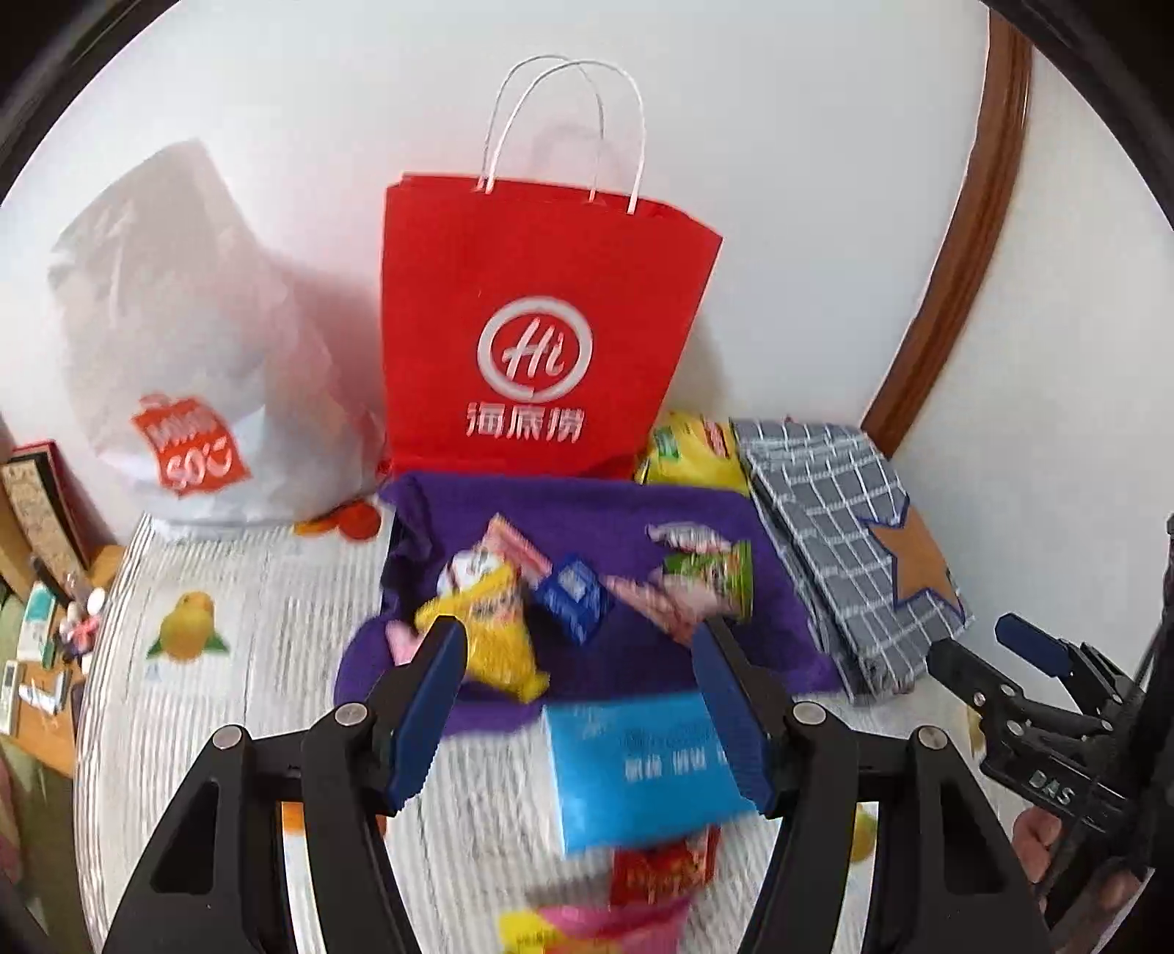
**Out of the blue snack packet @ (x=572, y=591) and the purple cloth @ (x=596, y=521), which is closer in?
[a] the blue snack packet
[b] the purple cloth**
[a]

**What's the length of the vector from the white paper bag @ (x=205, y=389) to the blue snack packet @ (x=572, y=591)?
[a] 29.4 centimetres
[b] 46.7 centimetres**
[a]

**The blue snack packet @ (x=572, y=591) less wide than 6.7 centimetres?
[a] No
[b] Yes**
[b]

